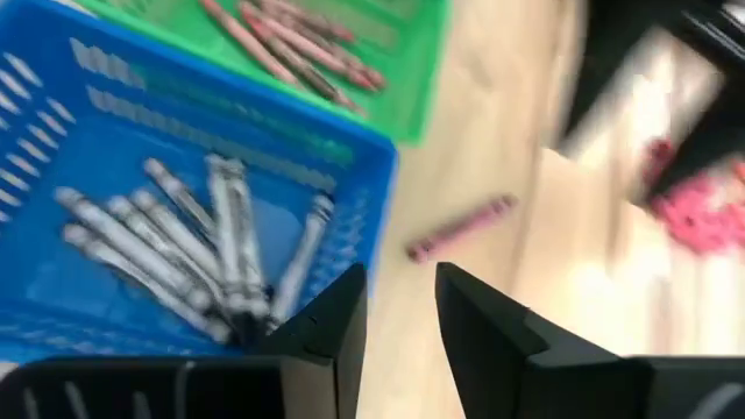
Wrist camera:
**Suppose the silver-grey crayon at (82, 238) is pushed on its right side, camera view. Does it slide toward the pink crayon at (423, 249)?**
no

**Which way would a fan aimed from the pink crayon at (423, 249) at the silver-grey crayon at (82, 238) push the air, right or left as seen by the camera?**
left

